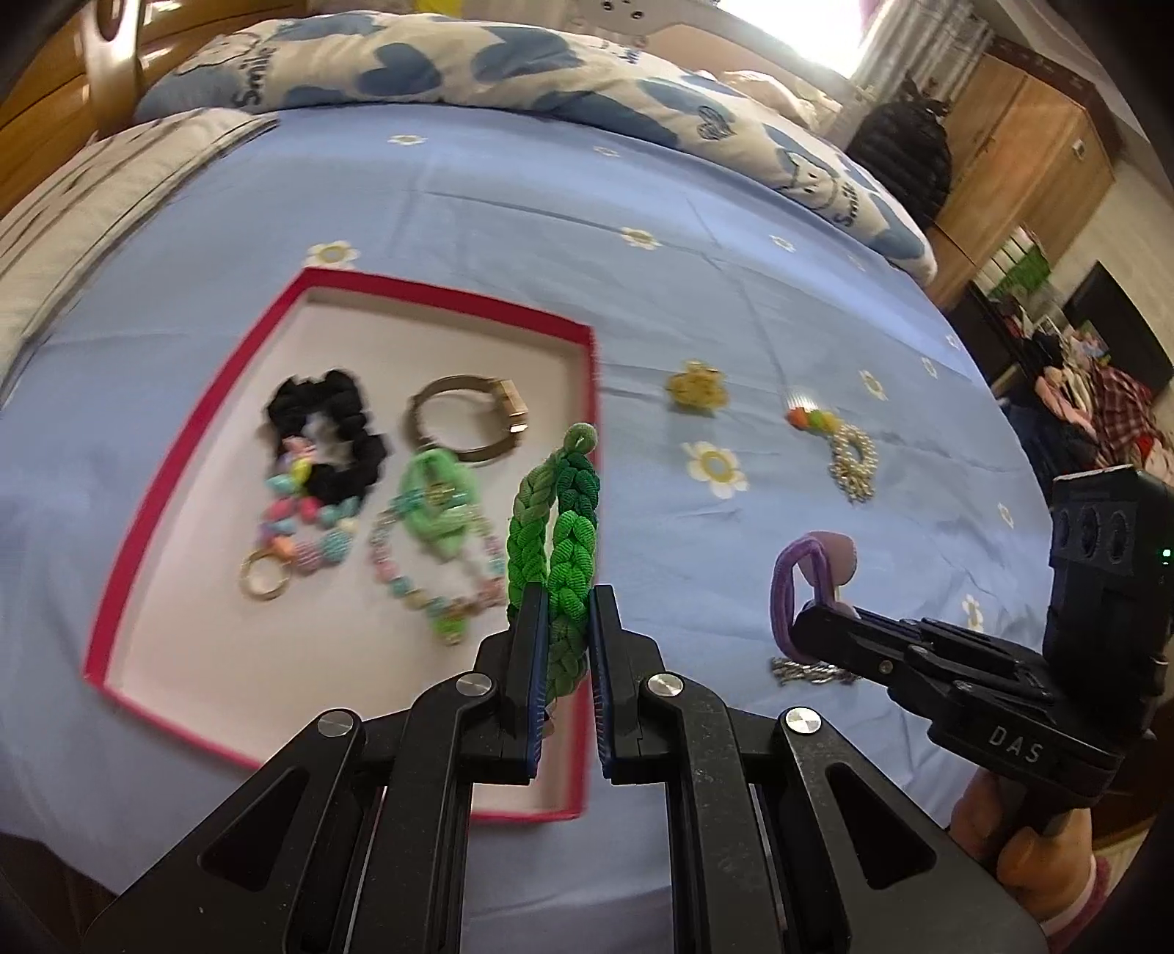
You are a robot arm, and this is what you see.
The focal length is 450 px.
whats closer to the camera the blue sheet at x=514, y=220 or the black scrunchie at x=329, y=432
the black scrunchie
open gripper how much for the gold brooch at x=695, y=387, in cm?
approximately 4.3 cm
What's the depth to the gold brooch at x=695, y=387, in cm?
approximately 30.9 cm
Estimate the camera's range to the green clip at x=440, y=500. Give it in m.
approximately 0.204 m
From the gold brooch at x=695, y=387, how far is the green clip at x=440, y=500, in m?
approximately 0.199 m
